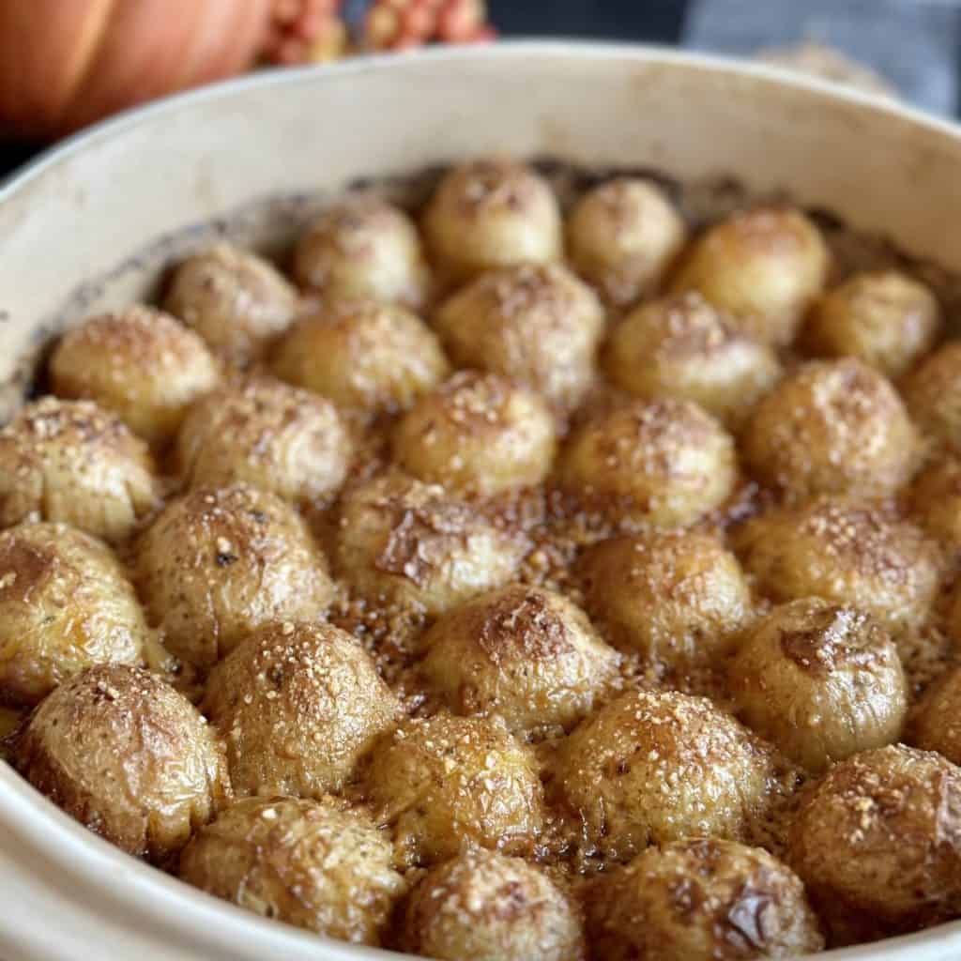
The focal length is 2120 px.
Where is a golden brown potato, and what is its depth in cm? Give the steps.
Pixel: (662, 773)
Endpoints: (556, 777), (772, 766)
Size in pixels = sqrt((772 - 556)**2 + (777 - 766)**2) = 216 px
Real size ~ 4.2 cm
Depth = focal length * real size / size in pixels = 2120 * 4.2 / 216 = 41.2 cm
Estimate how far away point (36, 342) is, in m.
0.510
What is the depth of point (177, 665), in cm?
44.2
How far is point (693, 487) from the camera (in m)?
0.481
